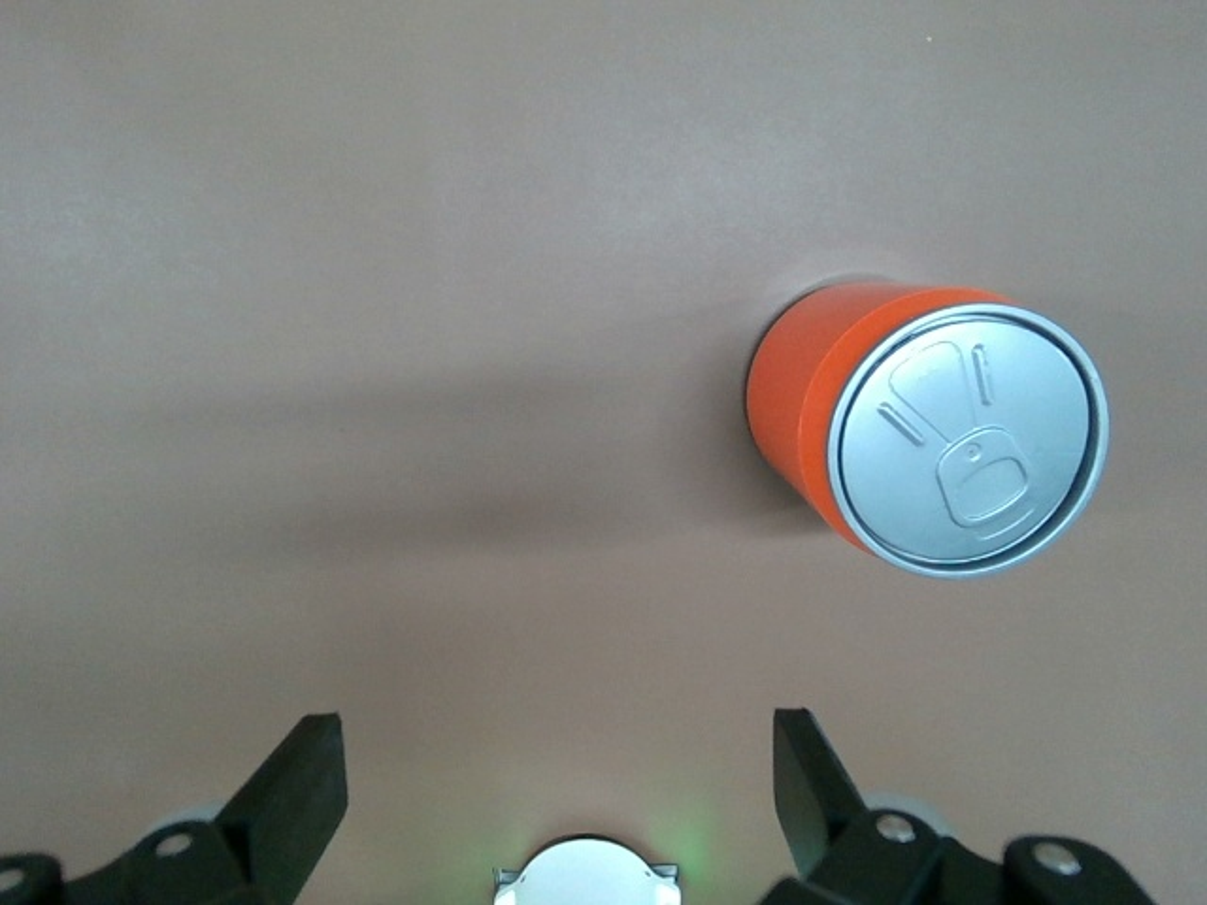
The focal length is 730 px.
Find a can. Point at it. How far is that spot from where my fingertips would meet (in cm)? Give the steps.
Where the fingertips would meet: pixel (560, 721), depth ~ 16.4 cm
Can: pixel (936, 419), depth ~ 41.7 cm
Ahead = object depth - fingertip depth = 41.7 - 16.4 = 25.3 cm
Right of the fingertips ~ 19.9 cm
Down from the fingertips ~ -8.0 cm
Straight-line distance = sqrt(ahead**2 + right**2 + down**2) = sqrt(25.3**2 + 19.9**2 + (-8.0)**2) = 33.2 cm
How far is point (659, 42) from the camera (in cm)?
55.0
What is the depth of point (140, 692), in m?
0.69
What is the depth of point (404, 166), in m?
0.57
